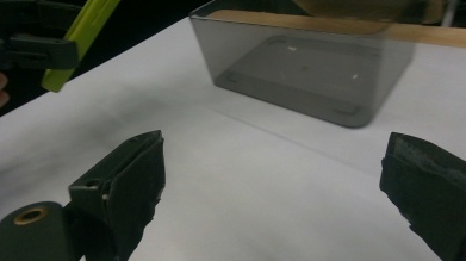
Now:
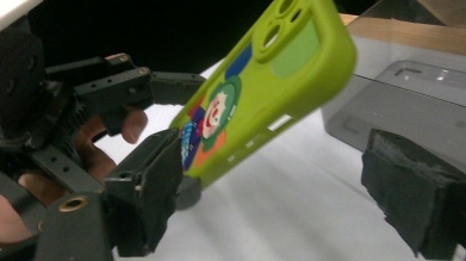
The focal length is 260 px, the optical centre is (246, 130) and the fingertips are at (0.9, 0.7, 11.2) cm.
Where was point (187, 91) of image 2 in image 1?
[69, 15]
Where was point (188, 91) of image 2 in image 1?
[70, 15]
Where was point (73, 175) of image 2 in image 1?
out of view
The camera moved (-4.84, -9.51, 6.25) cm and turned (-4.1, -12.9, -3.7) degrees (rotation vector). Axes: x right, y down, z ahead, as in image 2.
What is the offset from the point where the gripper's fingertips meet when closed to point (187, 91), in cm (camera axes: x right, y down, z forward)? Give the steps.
In image 1: (69, 15)
Lens distortion: small
Without the rotation = (69, 15) rotated by (4.1, 12.9, 3.7) degrees = (147, -2)
Shift in y = -2 - 91 = -93 px
Pixels from centre = -2 - 130 = -132 px
Depth = (focal length · move down - pixels from centre · move ahead) / shift = (260 · (-9.51) - (-132) · 6.25) / (-93) = (-2472.6 - (-825)) / (-93) = -1647.6 / (-93) = 17.7 cm
Right of the camera = (x - centre x) · depth / focal length = (187 - 246) · 17.7 / 260 = -4.0 cm
Down from the camera = (y - centre y) · depth / focal length = (91 - 130) · 17.7 / 260 = -2.7 cm
From the fingertips = (right, down, depth) - fingertips = (-4.0, -2.7, 17.7) - (0.9, 0.7, 11.2) = (-4.9, -3.4, 6.5) cm
If I closed now, would that point be between the fingertips? no
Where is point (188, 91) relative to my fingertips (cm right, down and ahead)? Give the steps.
In image 1: (70, 15)
Lens distortion: small
Without the rotation = (70, 15) rotated by (4.1, 12.9, 3.7) degrees = (148, -2)
Shift in y = -2 - 91 = -93 px
Pixels from centre = -2 - 130 = -132 px
Depth = (focal length · move down - pixels from centre · move ahead) / shift = (260 · (-9.51) - (-132) · 6.25) / (-93) = (-2472.6 - (-825)) / (-93) = -1647.6 / (-93) = 17.7 cm
Right of the camera = (x - centre x) · depth / focal length = (188 - 246) · 17.7 / 260 = -3.9 cm
Down from the camera = (y - centre y) · depth / focal length = (91 - 130) · 17.7 / 260 = -2.7 cm
From the fingertips = (right, down, depth) - fingertips = (-3.9, -2.7, 17.7) - (0.9, 0.7, 11.2) = (-4.8, -3.4, 6.5) cm
If I closed now, would that point be between the fingertips? no
